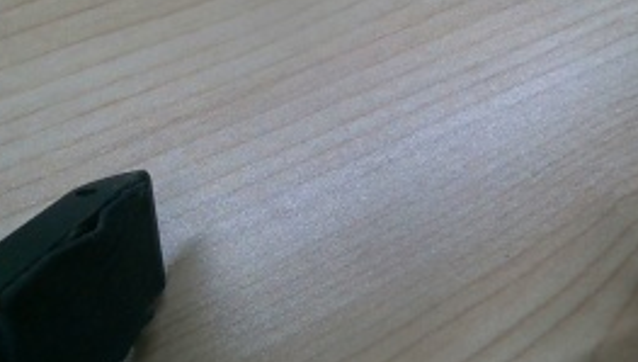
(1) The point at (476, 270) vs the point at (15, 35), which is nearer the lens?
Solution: the point at (476, 270)
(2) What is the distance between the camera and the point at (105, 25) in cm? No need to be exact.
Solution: approximately 13 centimeters
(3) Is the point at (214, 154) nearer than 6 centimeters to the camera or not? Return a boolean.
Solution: false
